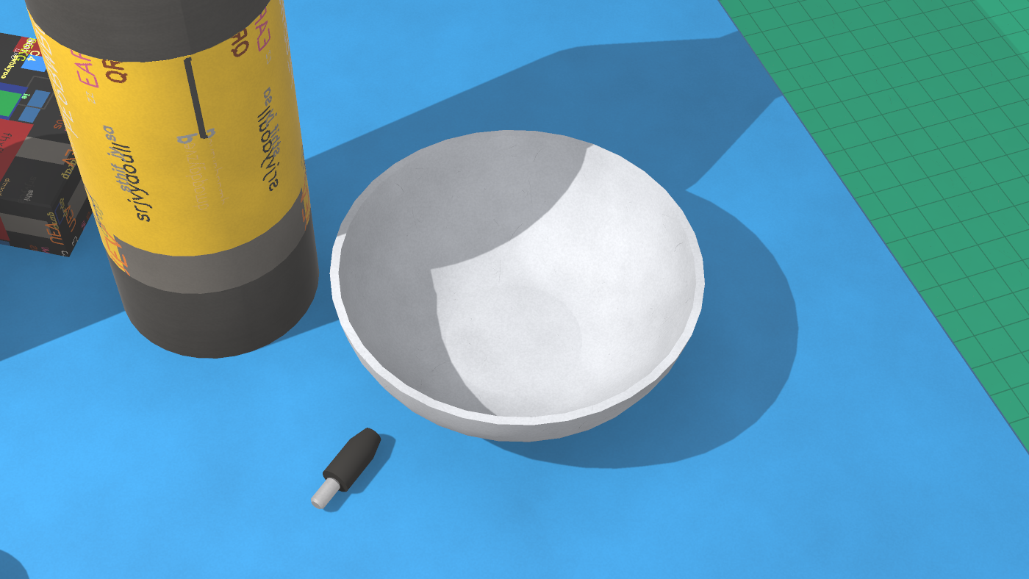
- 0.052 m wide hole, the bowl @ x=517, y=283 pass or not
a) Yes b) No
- b
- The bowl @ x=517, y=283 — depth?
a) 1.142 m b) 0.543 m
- b
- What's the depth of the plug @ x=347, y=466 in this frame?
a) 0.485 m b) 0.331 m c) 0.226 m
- a
